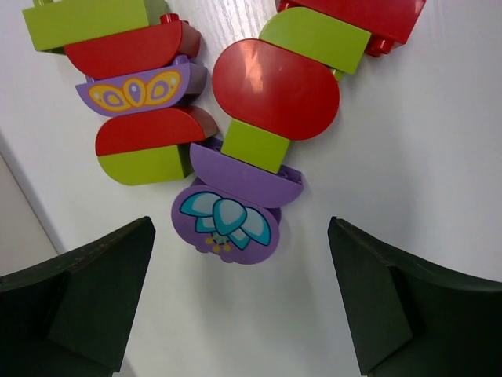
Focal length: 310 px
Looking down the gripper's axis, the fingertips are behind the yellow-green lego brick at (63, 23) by 7.8 centimeters.
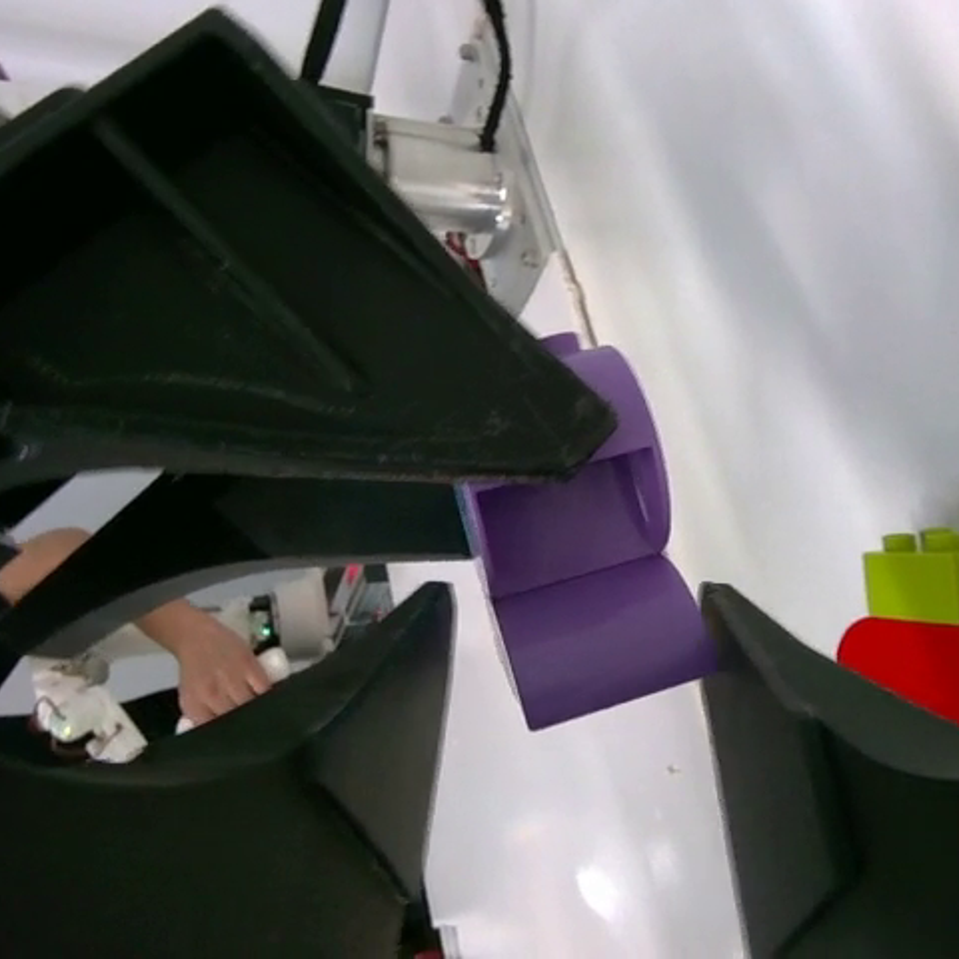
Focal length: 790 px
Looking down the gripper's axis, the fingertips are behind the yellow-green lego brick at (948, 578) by 3.7 centimeters.
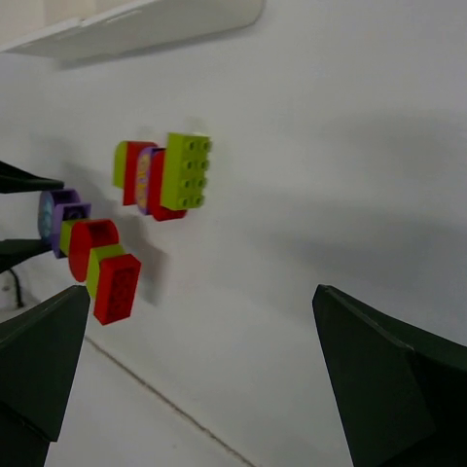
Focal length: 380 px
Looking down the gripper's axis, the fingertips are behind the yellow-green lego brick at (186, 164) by 17.0 centimeters.
